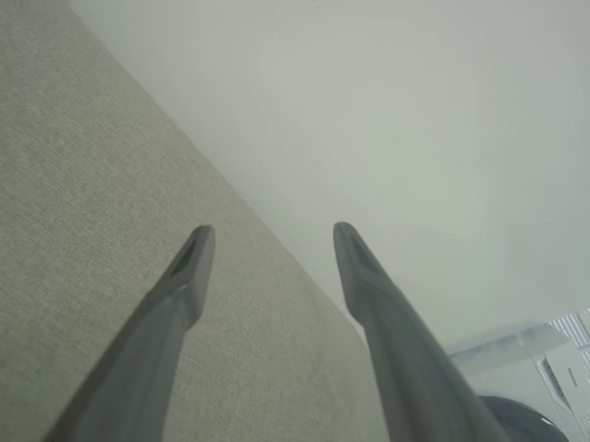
Comparing the plain white wall at pixel (418, 123) and the spot at (410, 319), the smaller distance from the camera belongs to the spot at (410, 319).
In this image, the depth of the spot at (450, 91) is roughly 58.7 cm.
Looking at the spot at (498, 18) and the spot at (276, 279), the one further back is the spot at (498, 18).
Looking through the camera, the spot at (566, 68) is about 57.7 cm away.
The spot at (276, 38) is at a depth of 50.5 cm.
The distance separating the plain white wall at pixel (418, 123) and the spot at (19, 385) is roughly 68.3 cm.
The spot at (450, 91) lies at a distance from the spot at (566, 68) of about 24.1 cm.
Looking through the camera, the spot at (19, 385) is about 13.6 cm away.
